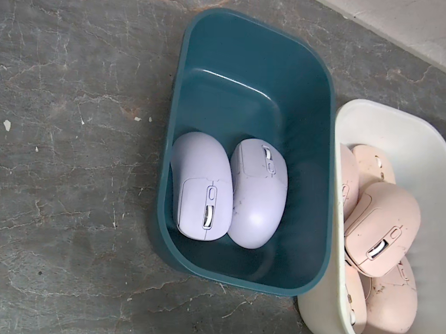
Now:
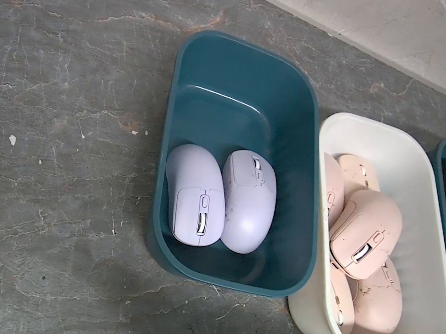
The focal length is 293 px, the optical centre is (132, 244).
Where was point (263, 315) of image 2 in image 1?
[271, 313]
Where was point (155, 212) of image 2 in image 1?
[159, 204]
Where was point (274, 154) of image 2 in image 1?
[285, 143]
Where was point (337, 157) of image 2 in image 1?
[352, 148]
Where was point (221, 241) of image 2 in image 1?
[228, 235]
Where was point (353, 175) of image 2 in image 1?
[368, 167]
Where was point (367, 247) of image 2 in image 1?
[383, 244]
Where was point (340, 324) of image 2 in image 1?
[352, 324]
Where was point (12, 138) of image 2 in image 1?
[7, 123]
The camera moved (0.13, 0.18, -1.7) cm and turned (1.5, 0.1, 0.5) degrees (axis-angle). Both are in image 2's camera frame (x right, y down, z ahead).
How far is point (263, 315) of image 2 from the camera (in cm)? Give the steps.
Same point in image 1: (271, 313)
Lens distortion: small, but non-square pixels can throw off triangulation
Depth ≈ 32.6 cm
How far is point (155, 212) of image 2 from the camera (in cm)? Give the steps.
Same point in image 1: (159, 204)
Lens distortion: small
Corrected for the turn = (159, 204) rotated by (-1.5, -0.1, -0.5) degrees = (158, 212)
Parallax in x = 158 - 155 = 3 px, too small to triangulate
Depth ≈ 24.6 cm
